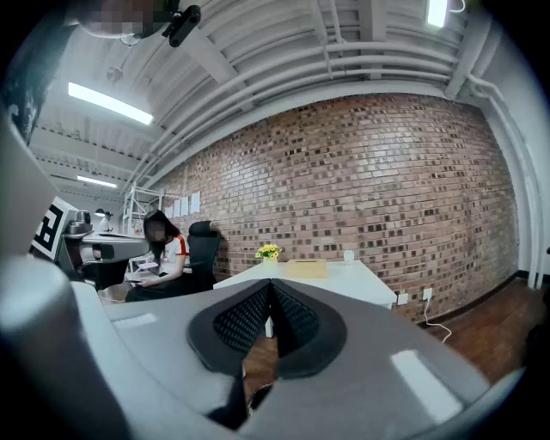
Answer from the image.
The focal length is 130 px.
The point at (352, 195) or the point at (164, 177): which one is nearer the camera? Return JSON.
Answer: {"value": "point at (352, 195)"}
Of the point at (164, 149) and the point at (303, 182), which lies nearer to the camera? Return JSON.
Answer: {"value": "point at (303, 182)"}
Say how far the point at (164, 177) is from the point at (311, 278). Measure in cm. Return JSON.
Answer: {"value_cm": 320.0}
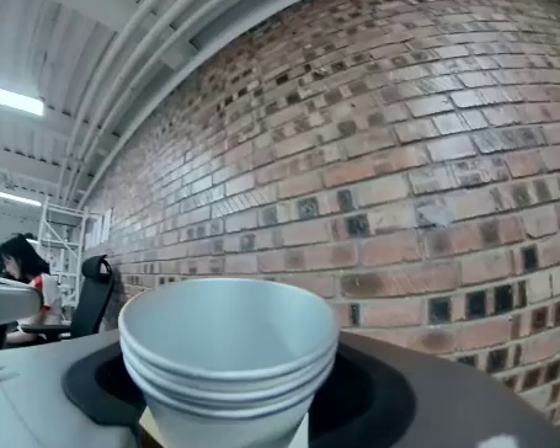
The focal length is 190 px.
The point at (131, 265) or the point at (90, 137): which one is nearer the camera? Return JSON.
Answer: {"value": "point at (131, 265)"}
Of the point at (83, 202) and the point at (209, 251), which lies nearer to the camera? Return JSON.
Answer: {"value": "point at (209, 251)"}
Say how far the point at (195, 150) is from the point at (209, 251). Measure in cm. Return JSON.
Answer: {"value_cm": 44.0}
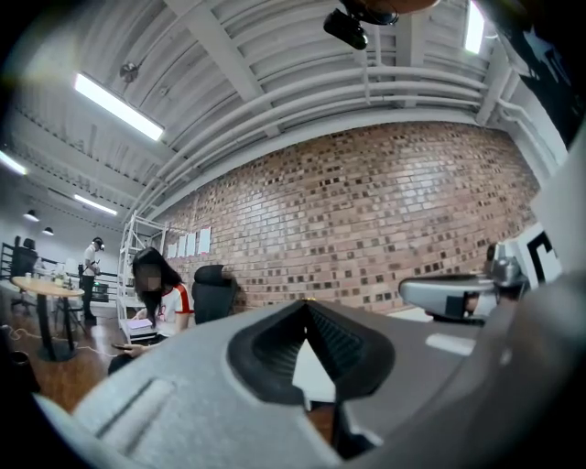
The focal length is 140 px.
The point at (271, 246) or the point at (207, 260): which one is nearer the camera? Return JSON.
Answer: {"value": "point at (271, 246)"}
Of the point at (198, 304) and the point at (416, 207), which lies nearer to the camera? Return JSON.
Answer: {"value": "point at (416, 207)"}
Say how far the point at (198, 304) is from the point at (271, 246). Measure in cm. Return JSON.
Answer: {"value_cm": 80.5}
